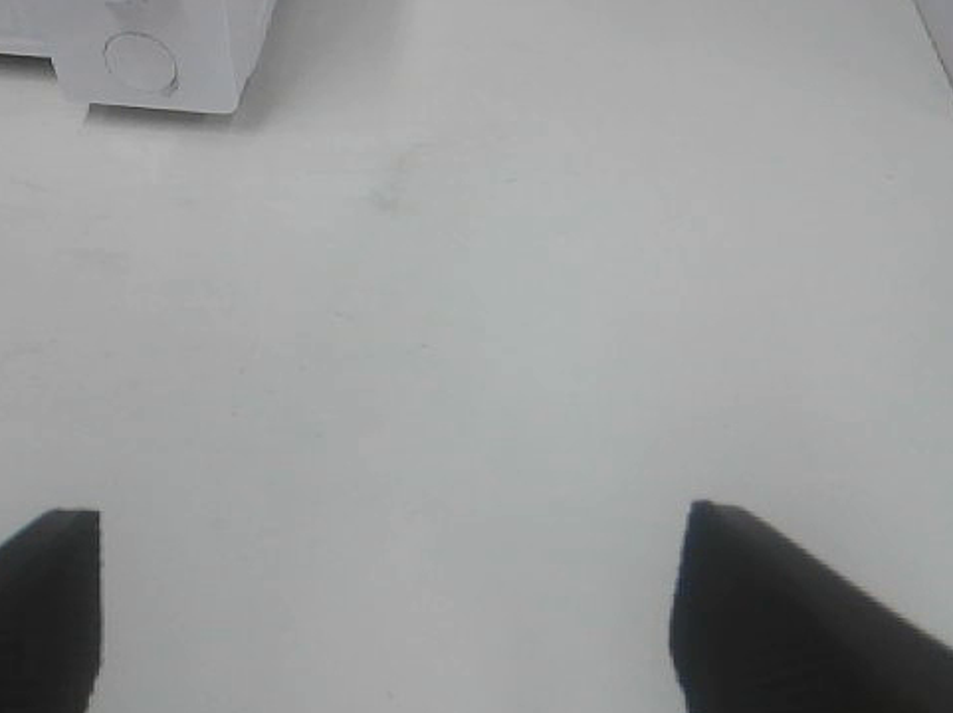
Operator: What distance along the pointing axis separates the jaws from the round button at pixel <141, 62>? A rough figure will do. Tell me briefly.
Robot: It's 410 mm.
Operator: For alignment with the round button at pixel <141, 62>, how should the TCP move across and up or down in its own frame? A rough figure will do. Tell me briefly.
Robot: Roughly 115 mm to the left and 17 mm up.
